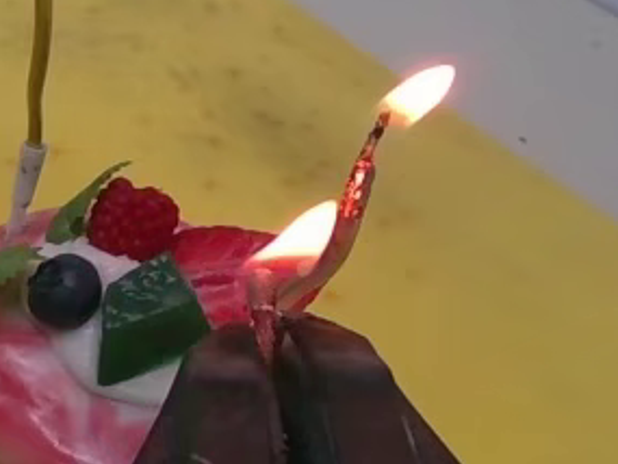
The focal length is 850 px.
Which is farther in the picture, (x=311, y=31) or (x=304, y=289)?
(x=311, y=31)

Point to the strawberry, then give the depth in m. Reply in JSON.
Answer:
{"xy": [215, 250], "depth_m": 0.176}

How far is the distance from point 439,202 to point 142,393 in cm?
23.2

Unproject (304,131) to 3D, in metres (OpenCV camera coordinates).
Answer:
(-0.003, -0.043, 0.371)

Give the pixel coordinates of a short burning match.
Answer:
[278,274]

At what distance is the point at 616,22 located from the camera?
632 millimetres

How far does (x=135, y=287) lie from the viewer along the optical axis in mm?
158

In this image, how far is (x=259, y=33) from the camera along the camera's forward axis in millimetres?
419

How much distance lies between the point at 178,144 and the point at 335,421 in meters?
0.272

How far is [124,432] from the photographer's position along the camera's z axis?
153mm

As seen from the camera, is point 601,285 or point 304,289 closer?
point 304,289

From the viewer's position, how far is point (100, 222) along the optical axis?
169 millimetres

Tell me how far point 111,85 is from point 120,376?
8.56 inches

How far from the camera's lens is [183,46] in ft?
1.272

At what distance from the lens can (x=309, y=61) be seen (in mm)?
415

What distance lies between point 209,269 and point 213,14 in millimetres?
275

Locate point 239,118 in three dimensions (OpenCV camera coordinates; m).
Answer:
(-0.031, -0.048, 0.361)

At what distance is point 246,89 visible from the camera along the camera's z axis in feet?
1.239

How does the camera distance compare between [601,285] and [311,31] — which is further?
[311,31]
